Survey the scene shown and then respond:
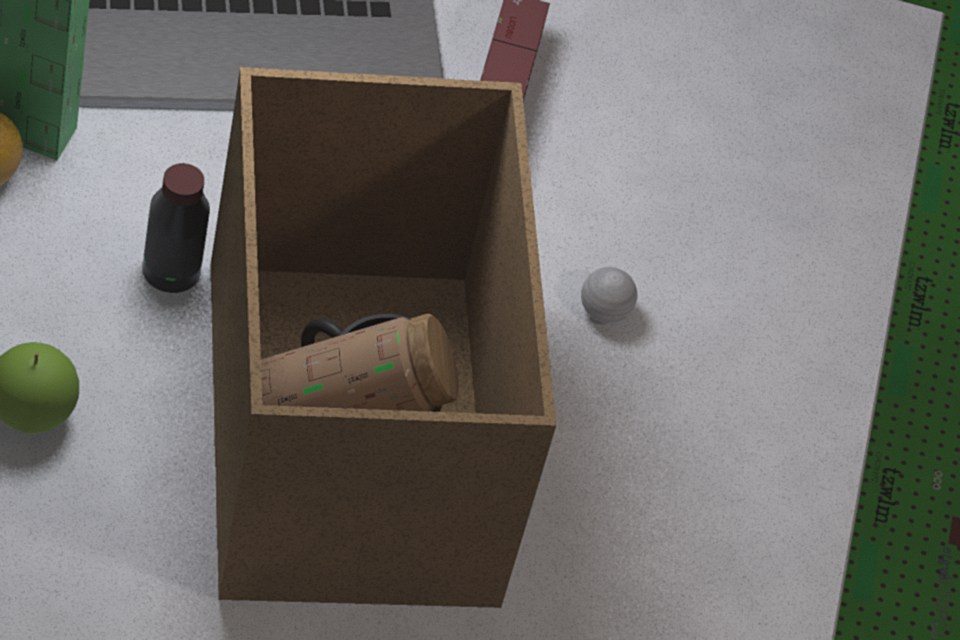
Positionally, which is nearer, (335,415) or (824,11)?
(335,415)

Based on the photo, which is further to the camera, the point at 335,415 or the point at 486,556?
the point at 486,556

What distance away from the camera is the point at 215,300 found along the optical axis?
239.3 cm

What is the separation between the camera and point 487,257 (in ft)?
7.801

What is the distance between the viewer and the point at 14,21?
7.828 ft

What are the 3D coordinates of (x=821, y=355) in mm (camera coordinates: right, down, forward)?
(261, 27, 2490)

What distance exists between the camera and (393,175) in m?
2.373

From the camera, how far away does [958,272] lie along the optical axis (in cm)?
361.1

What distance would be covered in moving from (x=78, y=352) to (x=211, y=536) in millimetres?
184

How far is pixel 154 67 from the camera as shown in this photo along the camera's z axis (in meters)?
2.546

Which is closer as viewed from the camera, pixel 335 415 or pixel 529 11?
pixel 335 415

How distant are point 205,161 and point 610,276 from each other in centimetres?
32.8

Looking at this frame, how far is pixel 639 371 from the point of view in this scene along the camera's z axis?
8.046ft

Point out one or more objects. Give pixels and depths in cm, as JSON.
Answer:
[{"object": "ball", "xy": [609, 294], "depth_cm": 244.4}]

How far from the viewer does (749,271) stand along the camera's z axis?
253.1cm

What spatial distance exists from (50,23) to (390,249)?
0.302 m

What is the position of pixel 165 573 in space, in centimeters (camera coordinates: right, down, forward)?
(-21.9, 17.7, 227.4)

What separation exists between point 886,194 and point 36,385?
0.726 m
